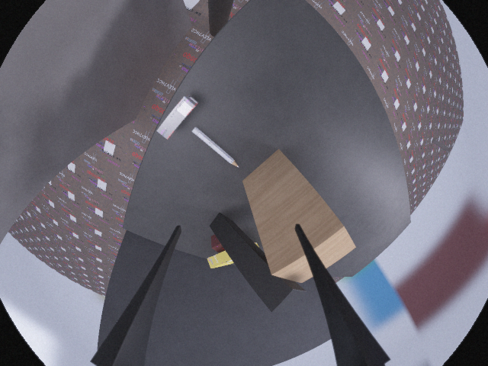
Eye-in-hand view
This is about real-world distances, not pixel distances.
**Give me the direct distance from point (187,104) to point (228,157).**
4.7 in

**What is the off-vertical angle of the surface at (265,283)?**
0°

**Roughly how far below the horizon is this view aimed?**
56°

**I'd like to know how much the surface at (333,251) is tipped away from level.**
0°

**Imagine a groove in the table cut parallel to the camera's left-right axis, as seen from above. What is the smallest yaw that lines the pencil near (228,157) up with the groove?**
47°

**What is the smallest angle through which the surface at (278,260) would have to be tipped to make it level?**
90°

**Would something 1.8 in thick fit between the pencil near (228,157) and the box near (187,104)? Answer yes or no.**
no

